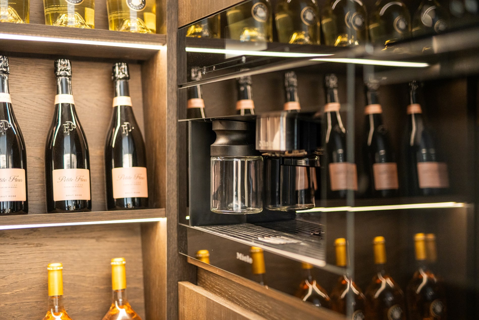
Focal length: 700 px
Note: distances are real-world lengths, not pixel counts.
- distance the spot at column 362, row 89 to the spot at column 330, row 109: 7 centimeters
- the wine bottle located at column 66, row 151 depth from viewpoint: 141 centimeters
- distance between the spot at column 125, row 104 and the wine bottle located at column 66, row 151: 16 centimeters
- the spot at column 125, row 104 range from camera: 147 centimeters
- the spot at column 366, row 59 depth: 105 centimeters
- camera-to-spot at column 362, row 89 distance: 106 centimeters
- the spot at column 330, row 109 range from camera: 102 centimeters
